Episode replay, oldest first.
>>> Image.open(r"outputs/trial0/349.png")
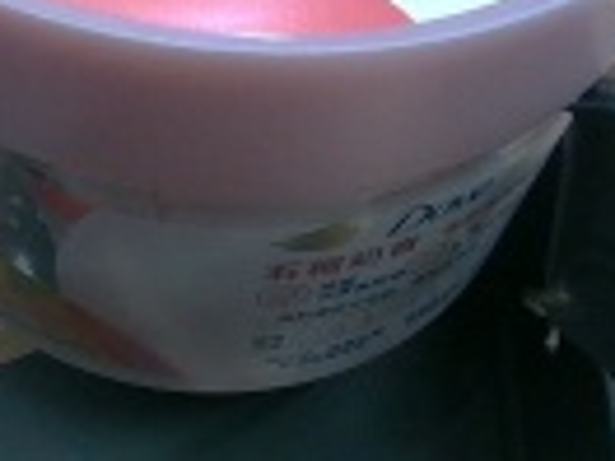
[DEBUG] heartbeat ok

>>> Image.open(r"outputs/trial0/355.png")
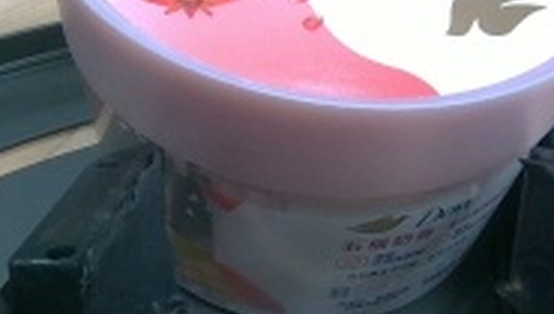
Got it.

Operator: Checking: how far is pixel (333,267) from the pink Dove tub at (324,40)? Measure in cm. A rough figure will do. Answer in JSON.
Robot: {"value_cm": 4}
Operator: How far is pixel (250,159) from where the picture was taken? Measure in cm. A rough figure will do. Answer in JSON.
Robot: {"value_cm": 9}
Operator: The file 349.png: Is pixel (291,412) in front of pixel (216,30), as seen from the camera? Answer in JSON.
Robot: {"value": false}
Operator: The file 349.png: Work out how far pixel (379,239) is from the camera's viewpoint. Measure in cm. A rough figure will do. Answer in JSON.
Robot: {"value_cm": 9}
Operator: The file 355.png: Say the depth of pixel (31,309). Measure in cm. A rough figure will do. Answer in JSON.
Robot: {"value_cm": 7}
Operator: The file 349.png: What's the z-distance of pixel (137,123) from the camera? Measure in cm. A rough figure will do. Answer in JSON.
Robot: {"value_cm": 7}
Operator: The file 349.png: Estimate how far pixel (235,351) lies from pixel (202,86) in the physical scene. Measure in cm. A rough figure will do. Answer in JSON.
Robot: {"value_cm": 4}
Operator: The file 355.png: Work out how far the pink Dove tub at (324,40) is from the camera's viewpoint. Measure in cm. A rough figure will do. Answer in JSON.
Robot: {"value_cm": 9}
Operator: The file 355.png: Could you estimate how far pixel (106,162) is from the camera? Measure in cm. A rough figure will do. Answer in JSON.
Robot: {"value_cm": 9}
